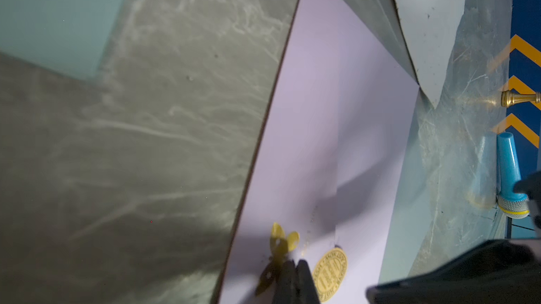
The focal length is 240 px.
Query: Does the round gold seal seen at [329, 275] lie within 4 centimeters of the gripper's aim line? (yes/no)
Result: Yes.
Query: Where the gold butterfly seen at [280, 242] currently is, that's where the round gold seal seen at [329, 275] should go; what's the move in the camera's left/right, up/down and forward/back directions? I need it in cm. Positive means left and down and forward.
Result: [2.3, -2.6, -2.5]
